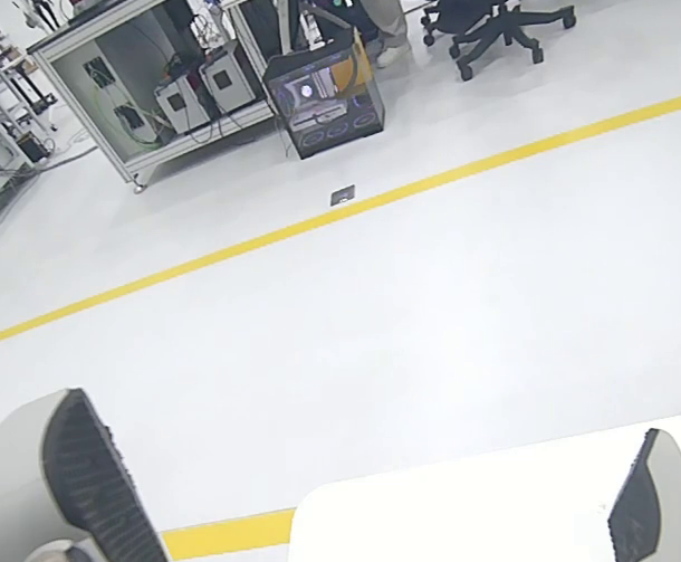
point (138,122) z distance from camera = 347.3 cm
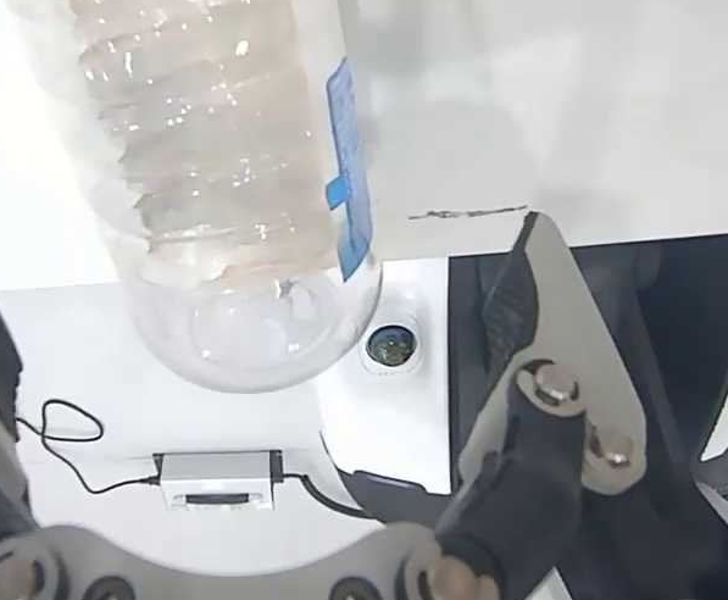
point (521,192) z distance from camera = 19.1 cm
